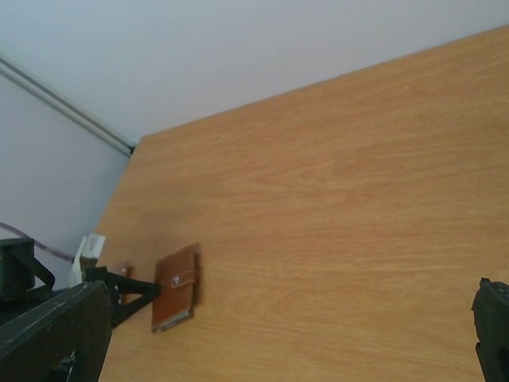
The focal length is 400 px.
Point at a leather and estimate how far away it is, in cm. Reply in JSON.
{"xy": [176, 270], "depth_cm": 57.4}
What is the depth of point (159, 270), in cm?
59.7
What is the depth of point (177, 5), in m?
0.582
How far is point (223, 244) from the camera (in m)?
0.567
